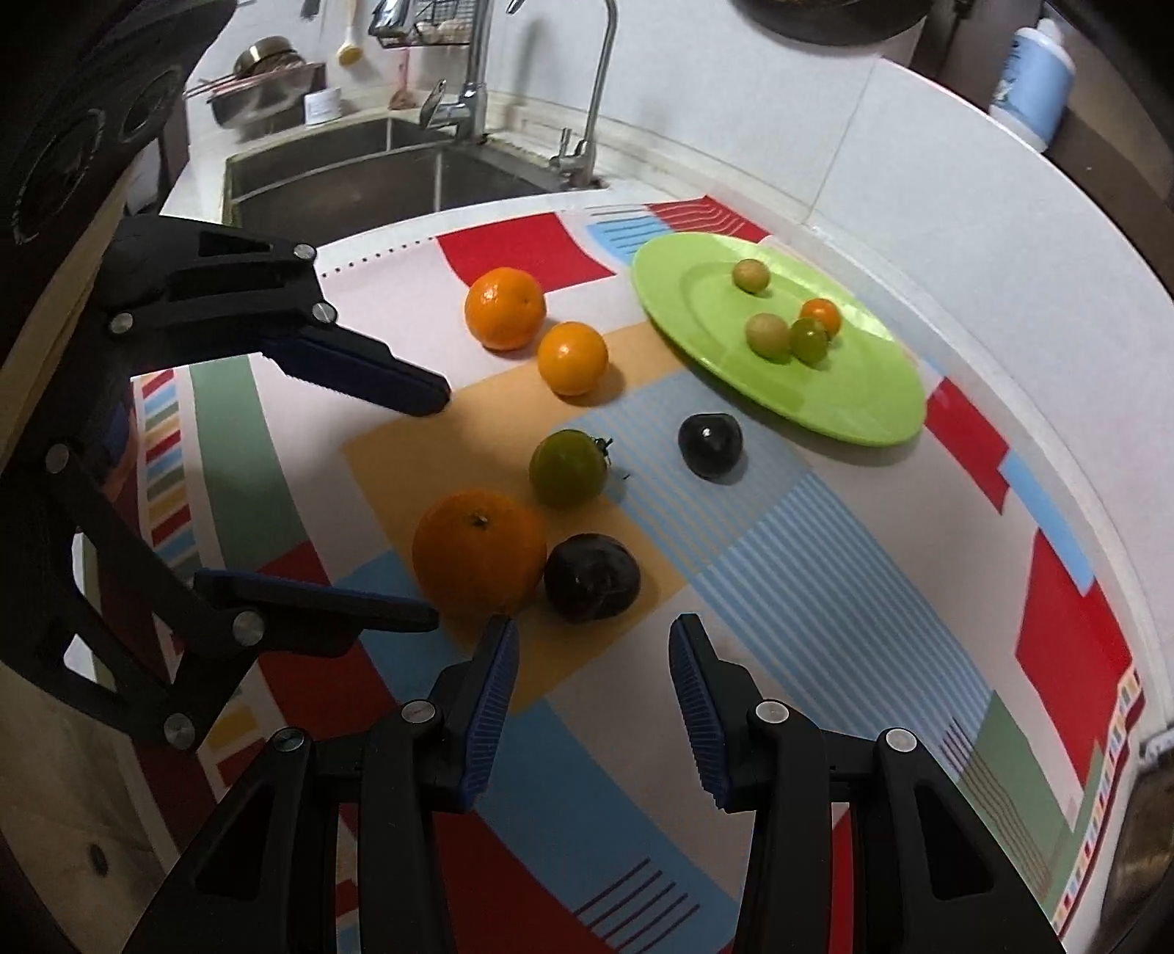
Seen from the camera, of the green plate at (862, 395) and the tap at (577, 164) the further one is the tap.
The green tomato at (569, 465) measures 2.8cm across.
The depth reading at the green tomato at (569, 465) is 15.3cm.
